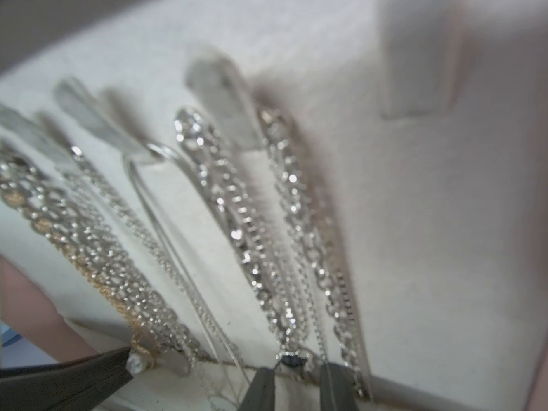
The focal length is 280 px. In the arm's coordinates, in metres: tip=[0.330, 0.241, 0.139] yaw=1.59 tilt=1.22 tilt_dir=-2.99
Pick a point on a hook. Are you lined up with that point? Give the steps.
Hook: pixel (220, 95)
Spot straight below the gripper: (297, 370)
Gap right in the image ≈ 0.015 m (measured in the arm's xy plane; from this camera angle, the point appears left of the landing spot)
Gap up in the image ≈ 0.021 m
Image right, in the arm's axes = (cos(yaw), sin(yaw)) = (cos(1.59), sin(1.59)) = (-0.019, 1.000)
Image up, in the arm's axes = (-sin(yaw), cos(yaw)) = (-1.000, -0.019)
Move = gap right · image right + gap up · image up = 0.015 · (-0.019, 1.000) + 0.021 · (-1.000, -0.019) = (-0.021, 0.015) m
Target = tip + move = (0.330, 0.241) + (-0.021, 0.015) = (0.309, 0.256) m
Distance to move = √((-0.021)² + 0.015²) = 0.026 m
Lined up (within 0.02 m)? 0.026 ≥ 0.02, so no
